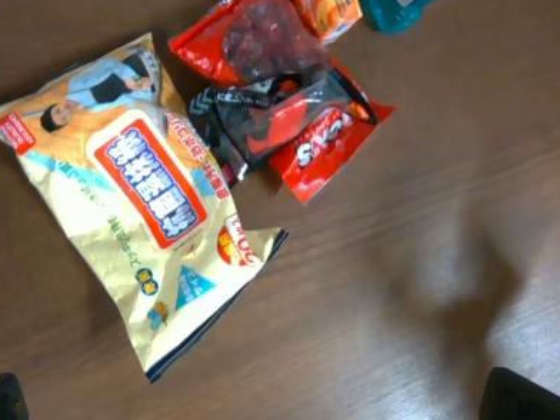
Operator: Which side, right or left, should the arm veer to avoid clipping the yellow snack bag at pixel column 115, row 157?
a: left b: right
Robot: b
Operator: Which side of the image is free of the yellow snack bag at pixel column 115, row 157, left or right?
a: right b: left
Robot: a
